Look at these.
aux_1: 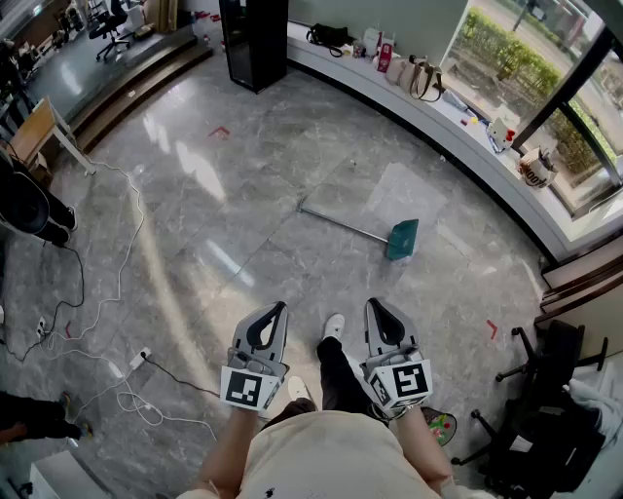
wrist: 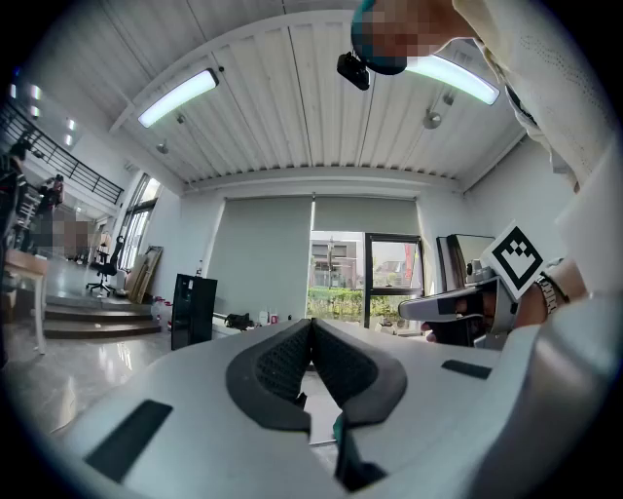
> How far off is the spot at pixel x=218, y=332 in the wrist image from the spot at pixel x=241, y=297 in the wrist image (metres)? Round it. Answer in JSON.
{"value_m": 0.7}
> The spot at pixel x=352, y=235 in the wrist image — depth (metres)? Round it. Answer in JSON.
{"value_m": 2.3}
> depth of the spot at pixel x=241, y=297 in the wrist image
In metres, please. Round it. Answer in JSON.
{"value_m": 2.1}
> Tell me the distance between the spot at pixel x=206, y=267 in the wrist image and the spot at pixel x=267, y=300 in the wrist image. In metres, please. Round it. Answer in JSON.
{"value_m": 1.3}
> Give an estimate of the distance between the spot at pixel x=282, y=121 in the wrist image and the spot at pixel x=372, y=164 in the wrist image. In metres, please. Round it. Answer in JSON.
{"value_m": 1.5}
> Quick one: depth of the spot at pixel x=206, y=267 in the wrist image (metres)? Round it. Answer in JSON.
{"value_m": 2.3}
